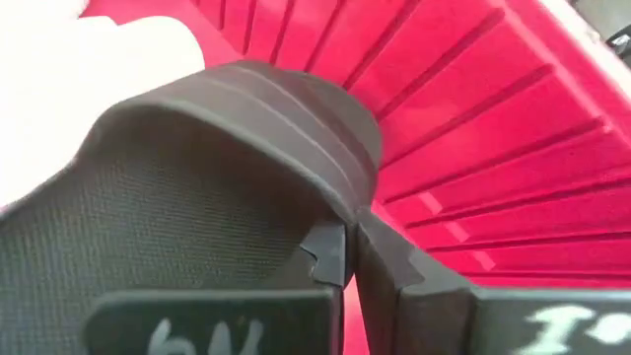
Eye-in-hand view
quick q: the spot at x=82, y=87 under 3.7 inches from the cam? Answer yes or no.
No.
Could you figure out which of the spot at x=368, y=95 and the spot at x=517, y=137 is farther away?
Ranking the spot at x=368, y=95 and the spot at x=517, y=137 by depth, the farther comes out as the spot at x=368, y=95.
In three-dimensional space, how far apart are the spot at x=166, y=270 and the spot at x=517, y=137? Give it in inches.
The Euclidean distance from the spot at x=166, y=270 to the spot at x=517, y=137 measures 7.1 inches.
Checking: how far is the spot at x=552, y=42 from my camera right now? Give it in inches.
The spot at x=552, y=42 sits 5.3 inches from the camera.
